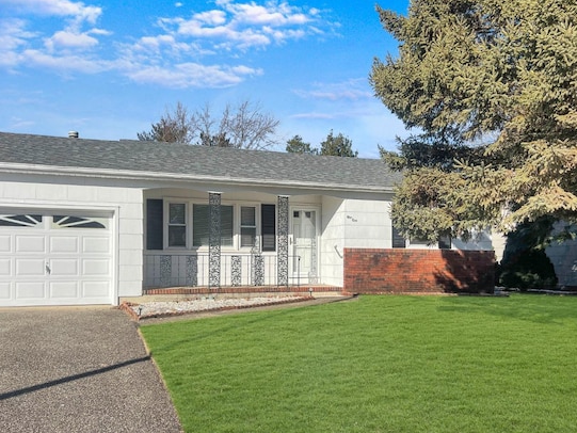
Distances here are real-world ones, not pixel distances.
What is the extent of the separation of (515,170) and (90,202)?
368 inches

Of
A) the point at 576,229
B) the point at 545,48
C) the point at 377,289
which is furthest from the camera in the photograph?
the point at 576,229

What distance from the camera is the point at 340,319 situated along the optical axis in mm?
11433

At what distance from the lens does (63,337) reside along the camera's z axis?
10314mm

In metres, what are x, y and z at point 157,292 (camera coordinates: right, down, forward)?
(-3.17, 1.84, 14.74)

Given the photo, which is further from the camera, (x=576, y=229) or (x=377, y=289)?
(x=576, y=229)

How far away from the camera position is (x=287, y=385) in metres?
7.10

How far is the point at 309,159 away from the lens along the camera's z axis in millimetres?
19876

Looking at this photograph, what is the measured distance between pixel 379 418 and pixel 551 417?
164cm

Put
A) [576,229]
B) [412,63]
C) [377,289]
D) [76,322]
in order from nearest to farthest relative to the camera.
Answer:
[76,322] < [412,63] < [377,289] < [576,229]

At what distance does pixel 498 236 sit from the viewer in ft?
73.5

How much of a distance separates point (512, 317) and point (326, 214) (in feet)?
23.5

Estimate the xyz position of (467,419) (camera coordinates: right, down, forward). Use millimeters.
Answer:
(1709, 1938, 5818)

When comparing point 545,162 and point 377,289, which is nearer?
point 545,162

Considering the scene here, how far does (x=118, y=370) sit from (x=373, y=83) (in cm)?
969

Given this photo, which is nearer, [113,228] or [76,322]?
[76,322]

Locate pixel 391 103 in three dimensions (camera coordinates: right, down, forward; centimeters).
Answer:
(247, -269, 1453)

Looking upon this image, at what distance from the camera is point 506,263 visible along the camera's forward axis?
20586 millimetres

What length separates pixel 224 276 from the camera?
16.7 meters

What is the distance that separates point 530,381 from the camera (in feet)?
23.1

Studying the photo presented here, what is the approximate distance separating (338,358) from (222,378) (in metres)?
1.69

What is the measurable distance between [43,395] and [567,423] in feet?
18.4

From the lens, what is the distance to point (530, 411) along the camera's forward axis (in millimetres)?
6019
